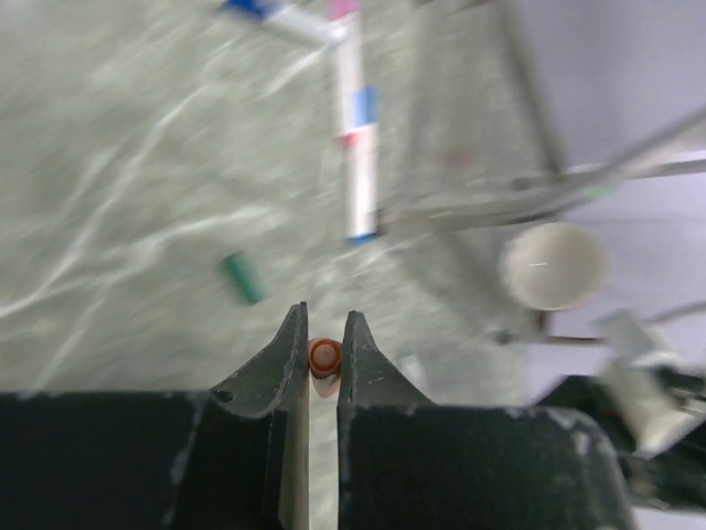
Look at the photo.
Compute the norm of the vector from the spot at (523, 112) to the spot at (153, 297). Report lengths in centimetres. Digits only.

53.4

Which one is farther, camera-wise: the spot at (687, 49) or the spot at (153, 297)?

spot at (687, 49)

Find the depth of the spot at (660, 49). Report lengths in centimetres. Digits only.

57.9

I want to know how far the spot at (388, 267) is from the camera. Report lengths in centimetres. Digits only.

38.7

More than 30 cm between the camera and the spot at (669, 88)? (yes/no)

yes

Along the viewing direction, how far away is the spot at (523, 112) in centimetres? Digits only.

57.0

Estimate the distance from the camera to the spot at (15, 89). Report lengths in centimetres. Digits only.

16.5

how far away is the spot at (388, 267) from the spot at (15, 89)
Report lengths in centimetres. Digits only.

28.4

